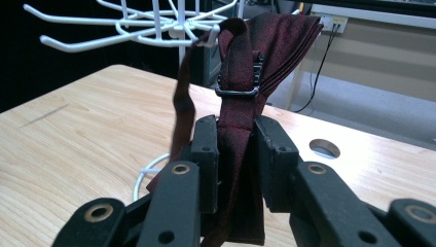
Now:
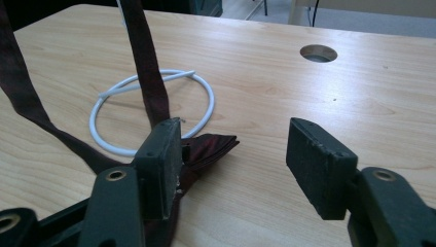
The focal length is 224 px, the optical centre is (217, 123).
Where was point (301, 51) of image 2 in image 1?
[310, 143]
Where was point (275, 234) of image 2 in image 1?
out of view
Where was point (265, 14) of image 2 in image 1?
hidden
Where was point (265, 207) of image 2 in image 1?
out of view
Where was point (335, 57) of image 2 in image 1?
[338, 153]
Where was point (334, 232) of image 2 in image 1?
out of view
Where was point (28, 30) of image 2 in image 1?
[74, 87]
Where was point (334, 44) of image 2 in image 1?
[337, 141]
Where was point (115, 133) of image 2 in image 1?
hidden
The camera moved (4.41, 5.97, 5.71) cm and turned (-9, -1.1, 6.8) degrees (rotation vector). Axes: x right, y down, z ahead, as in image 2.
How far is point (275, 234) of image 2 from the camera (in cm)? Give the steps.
Same point in image 1: out of view, so can't triangulate
Depth by eye: about 15.4 cm
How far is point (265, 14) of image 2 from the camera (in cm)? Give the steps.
Same point in image 1: hidden, so can't triangulate
Depth by eye: about 193.9 cm
